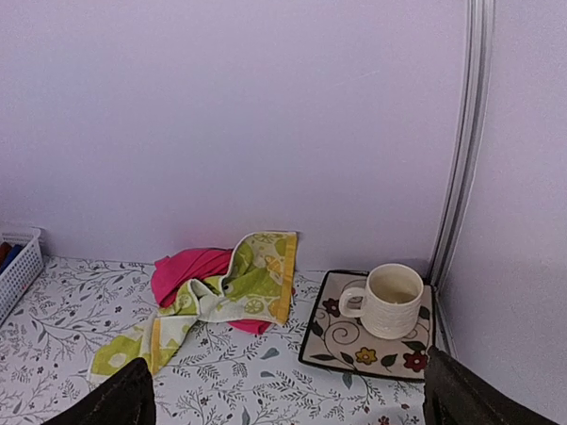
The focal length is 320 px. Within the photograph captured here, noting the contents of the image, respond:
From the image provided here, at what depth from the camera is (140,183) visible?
57.1 centimetres

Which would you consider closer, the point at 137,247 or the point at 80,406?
the point at 80,406

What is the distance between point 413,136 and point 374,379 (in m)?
0.379

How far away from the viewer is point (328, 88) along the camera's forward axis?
44.4 cm

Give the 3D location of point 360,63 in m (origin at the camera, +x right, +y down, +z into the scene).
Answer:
(0.110, -0.213, 0.418)

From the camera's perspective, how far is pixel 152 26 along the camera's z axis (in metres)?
0.411

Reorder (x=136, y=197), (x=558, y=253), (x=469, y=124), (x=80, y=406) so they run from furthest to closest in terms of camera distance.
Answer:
(x=136, y=197) → (x=469, y=124) → (x=558, y=253) → (x=80, y=406)

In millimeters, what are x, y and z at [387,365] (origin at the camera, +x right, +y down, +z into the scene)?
(158, 231, 433)

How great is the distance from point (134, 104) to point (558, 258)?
2.060 ft

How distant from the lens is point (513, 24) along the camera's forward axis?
27.5cm

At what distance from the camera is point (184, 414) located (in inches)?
15.62

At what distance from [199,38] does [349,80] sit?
23.2cm

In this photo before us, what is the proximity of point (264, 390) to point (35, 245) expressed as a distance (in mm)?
652

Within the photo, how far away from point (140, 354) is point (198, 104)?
16.70 inches

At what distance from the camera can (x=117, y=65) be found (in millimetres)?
448

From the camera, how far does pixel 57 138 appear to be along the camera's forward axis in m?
0.531

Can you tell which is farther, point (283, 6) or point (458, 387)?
point (283, 6)

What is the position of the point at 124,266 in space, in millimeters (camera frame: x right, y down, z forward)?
(-373, 126, 686)

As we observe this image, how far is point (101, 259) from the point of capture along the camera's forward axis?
707 millimetres

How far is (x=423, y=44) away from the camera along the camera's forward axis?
1.268 ft

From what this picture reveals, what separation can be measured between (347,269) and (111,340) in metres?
0.474

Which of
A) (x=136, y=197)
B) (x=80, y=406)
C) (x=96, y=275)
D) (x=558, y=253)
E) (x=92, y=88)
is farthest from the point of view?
(x=96, y=275)

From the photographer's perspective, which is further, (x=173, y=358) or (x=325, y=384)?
(x=173, y=358)
